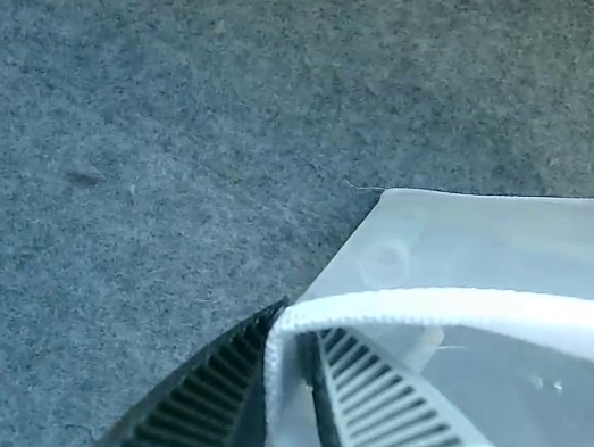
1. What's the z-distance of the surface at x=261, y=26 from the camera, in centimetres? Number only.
32.2
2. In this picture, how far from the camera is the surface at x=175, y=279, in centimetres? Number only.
28.9
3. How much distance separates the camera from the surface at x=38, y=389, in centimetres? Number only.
27.5
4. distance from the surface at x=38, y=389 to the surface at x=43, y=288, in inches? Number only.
2.1
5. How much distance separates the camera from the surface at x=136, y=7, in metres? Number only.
0.323
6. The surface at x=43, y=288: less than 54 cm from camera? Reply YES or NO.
YES
